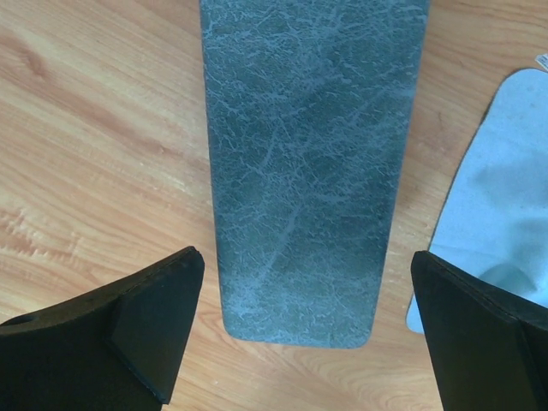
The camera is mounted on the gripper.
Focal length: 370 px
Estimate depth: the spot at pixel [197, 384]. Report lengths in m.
It's roughly 0.236 m from the lens.
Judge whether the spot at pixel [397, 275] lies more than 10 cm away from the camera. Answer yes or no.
Yes
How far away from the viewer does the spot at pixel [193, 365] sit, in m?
I'd estimate 0.228 m.
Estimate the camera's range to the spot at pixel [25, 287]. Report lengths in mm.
Roughly 214 mm from the viewpoint.
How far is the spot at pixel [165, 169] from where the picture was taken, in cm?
Somewhere near 17.0 cm.
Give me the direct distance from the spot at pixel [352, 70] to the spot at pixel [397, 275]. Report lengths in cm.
Just about 11.2 cm.
